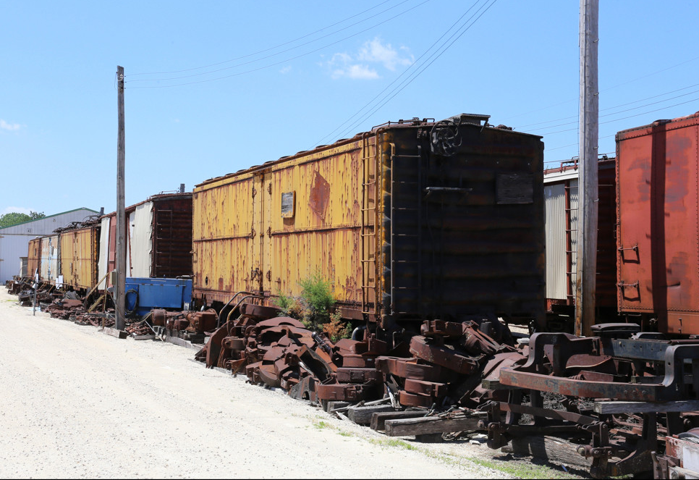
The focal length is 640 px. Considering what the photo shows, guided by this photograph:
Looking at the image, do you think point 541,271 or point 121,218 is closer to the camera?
point 541,271

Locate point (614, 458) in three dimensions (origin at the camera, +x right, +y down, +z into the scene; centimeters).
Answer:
(230, 189, 555)

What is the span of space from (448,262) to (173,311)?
44.4 feet

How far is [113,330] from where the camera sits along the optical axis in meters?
19.2

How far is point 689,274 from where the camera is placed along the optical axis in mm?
9463

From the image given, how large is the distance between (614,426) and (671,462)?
3.71 ft

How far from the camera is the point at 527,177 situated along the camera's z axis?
10576 millimetres

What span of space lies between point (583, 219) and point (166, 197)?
16027mm

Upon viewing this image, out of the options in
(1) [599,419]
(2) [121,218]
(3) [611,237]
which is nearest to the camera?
(1) [599,419]

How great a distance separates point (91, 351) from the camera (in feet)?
48.3

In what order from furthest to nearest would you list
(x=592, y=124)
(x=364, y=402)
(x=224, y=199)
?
(x=224, y=199) > (x=592, y=124) > (x=364, y=402)

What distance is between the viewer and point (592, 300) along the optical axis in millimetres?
10081

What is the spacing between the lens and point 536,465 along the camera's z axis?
6.19 meters

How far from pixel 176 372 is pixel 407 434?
6181 millimetres

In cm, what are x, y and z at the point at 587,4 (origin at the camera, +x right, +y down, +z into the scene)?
(384, -380, 1036)

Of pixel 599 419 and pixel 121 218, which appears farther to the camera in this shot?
pixel 121 218

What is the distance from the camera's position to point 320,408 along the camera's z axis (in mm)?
8951

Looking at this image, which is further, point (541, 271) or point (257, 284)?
point (257, 284)

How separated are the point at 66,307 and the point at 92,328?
6.45 m

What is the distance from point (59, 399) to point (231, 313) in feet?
20.7

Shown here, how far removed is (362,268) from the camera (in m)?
10.2

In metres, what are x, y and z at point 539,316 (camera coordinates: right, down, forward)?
(3.17, 1.27, 10.67)

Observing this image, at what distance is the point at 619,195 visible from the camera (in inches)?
427
